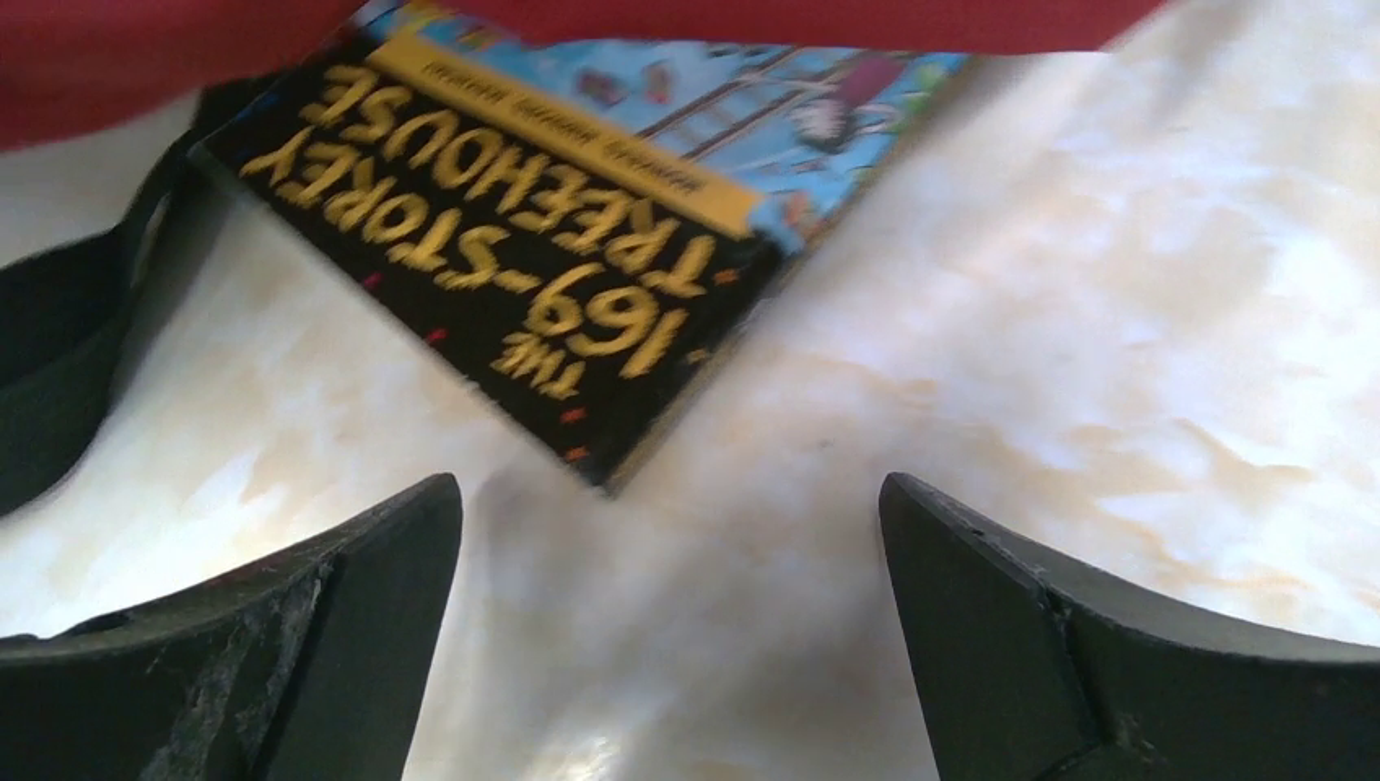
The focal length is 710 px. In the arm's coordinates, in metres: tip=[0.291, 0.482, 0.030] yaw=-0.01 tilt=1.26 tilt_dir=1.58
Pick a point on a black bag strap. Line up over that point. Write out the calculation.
Black bag strap: at (65, 326)
Going straight down, the gripper lands at: (676, 504)
Gap right in the image ≈ -0.145 m
Gap up in the image ≈ 0.042 m
Image right, in the arm's axes = (cos(yaw), sin(yaw)) = (cos(-0.01), sin(-0.01)) = (1.000, -0.010)
Image up, in the arm's axes = (-sin(yaw), cos(yaw)) = (0.010, 1.000)
Move = gap right × image right + gap up × image up = -0.145 × (1.000, -0.010) + 0.042 × (0.010, 1.000) = (-0.145, 0.043) m
New position = tip + move = (0.291, 0.482) + (-0.145, 0.043) = (0.146, 0.525) m
Length of the move = √((-0.145)² + 0.043²) = 0.151 m
Already lined up (within 0.02 m)? 0.151 ≥ 0.02, so no
